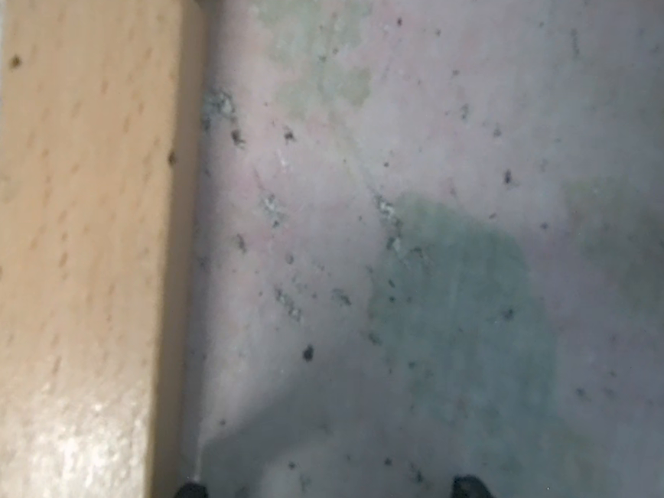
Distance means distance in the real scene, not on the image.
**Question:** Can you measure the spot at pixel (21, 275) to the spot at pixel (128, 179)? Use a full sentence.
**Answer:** In the real scene, the spot at pixel (21, 275) and the spot at pixel (128, 179) are separated by 2.4 cm, point to point.

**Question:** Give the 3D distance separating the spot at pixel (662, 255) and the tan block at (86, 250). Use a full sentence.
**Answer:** The 3D distance between the spot at pixel (662, 255) and the tan block at (86, 250) comes to 10.0 cm.

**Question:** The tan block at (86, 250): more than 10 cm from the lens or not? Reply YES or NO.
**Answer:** NO

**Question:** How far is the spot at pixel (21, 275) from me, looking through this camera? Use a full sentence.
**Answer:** The spot at pixel (21, 275) is at a depth of 8.5 cm.

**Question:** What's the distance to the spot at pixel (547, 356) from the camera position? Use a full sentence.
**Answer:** The spot at pixel (547, 356) has a depth from the camera of 9.6 cm.

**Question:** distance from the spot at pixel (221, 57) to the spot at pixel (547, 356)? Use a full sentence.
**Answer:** The spot at pixel (221, 57) and the spot at pixel (547, 356) sit about 7.8 cm from each other.

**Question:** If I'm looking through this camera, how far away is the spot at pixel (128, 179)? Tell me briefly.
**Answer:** The spot at pixel (128, 179) sits 8.2 cm from the camera.

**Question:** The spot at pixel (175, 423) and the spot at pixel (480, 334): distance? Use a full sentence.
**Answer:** The spot at pixel (175, 423) and the spot at pixel (480, 334) are 5.8 cm apart.

